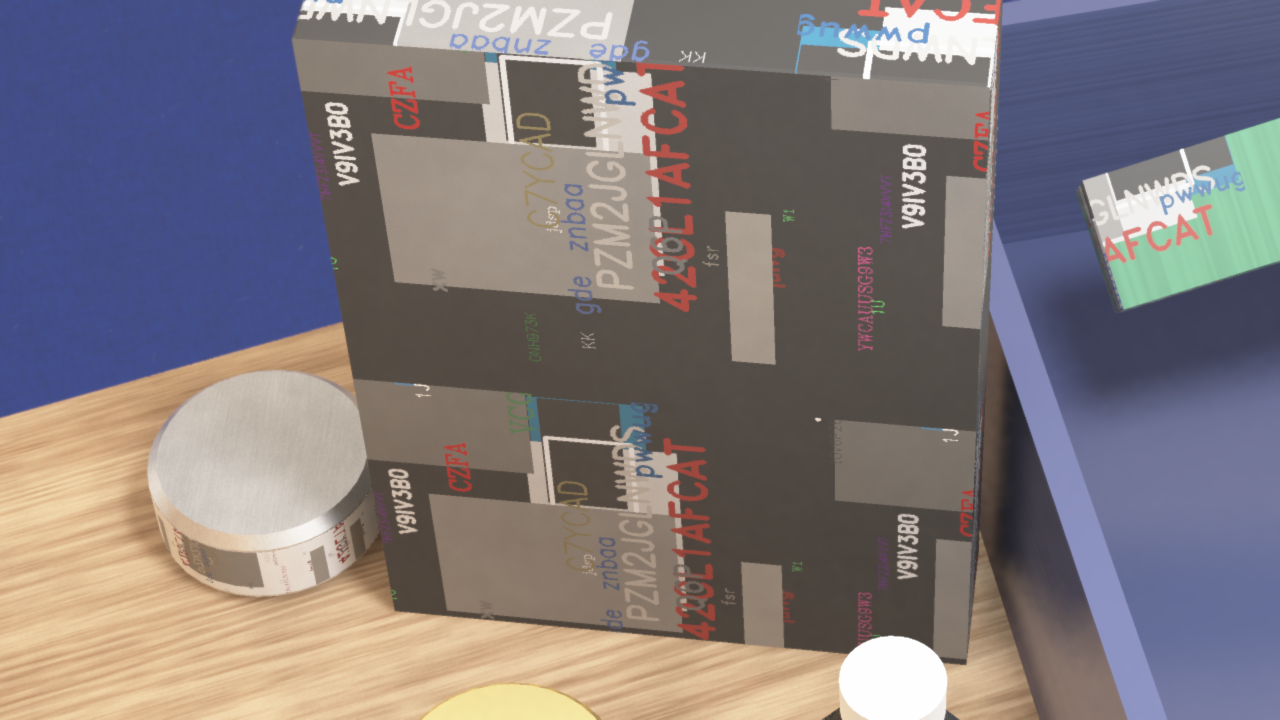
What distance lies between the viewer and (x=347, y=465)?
1.176m

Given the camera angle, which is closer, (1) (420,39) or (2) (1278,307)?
(1) (420,39)

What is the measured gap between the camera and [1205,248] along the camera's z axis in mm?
1104

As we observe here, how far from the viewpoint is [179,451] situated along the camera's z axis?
1.184 metres

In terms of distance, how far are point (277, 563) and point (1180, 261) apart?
33.5 centimetres

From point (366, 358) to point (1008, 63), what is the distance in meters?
0.283

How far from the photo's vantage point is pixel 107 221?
2.627 metres

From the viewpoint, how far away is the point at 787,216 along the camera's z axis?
98.7cm

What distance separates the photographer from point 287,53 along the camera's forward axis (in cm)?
274.6

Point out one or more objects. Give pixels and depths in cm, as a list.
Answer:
- can (264, 483): 117.2 cm

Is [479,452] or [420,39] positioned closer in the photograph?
[420,39]

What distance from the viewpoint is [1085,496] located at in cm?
104.1

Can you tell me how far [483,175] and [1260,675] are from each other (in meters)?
0.341

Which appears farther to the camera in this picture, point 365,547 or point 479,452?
point 365,547

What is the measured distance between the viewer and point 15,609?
1185mm

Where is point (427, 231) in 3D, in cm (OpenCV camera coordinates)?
(-6.6, -4.0, 101.8)

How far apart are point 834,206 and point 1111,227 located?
16.2 cm

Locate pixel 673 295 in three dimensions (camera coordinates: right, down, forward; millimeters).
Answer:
(10, -20, 1022)
